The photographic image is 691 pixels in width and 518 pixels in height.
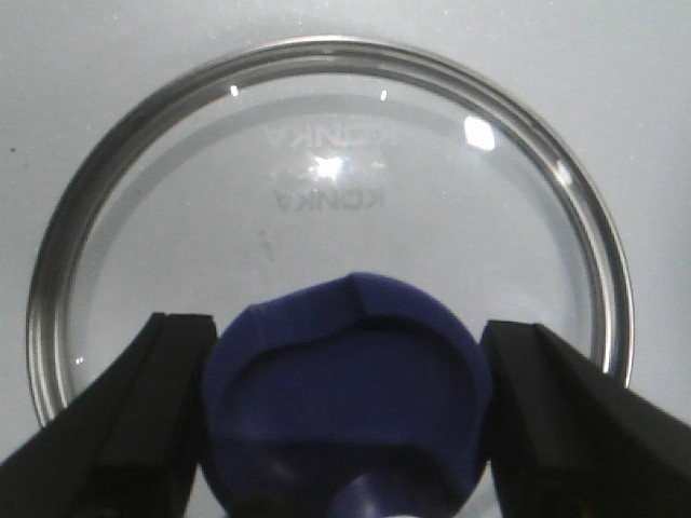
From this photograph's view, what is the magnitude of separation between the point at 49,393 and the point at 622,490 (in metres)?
0.155

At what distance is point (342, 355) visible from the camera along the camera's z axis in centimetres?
9.0

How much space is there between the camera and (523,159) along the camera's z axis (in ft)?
0.542

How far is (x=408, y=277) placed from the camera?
167mm

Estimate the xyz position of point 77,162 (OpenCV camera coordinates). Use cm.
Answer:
(-8.1, -2.2, 16.1)

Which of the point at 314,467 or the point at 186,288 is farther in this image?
the point at 186,288

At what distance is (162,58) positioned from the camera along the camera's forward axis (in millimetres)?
160

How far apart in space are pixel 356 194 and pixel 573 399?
0.307ft

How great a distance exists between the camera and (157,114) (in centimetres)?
16.1

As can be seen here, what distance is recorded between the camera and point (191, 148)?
6.38 inches

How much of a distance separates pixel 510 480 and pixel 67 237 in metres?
0.139

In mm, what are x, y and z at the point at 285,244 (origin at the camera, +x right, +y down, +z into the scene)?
(-19, 3, 165)

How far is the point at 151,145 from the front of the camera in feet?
0.530

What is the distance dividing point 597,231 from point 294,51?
0.108 m

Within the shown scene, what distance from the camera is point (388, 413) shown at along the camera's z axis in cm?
8.9

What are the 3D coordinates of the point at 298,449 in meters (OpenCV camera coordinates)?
(-0.008, 0.035, 0.088)

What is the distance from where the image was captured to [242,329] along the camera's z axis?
0.090 meters

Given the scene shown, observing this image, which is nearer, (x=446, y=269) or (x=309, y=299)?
(x=309, y=299)

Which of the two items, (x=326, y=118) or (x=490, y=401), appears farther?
(x=326, y=118)

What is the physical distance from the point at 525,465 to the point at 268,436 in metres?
0.040

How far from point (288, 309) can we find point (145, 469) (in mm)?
32
